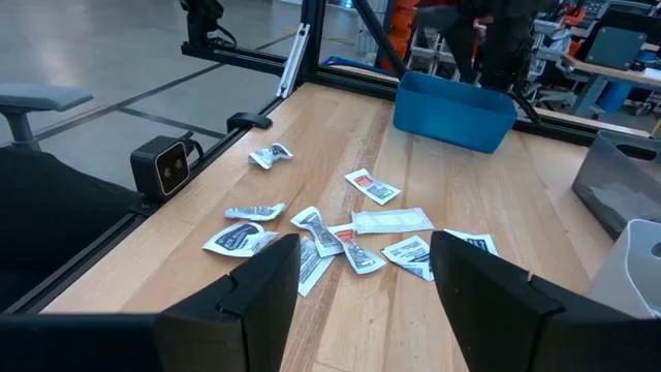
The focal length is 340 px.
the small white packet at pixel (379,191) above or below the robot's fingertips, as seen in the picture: above
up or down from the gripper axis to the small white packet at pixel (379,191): down
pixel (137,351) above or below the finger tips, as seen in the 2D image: below
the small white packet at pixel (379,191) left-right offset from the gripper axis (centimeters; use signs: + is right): 4
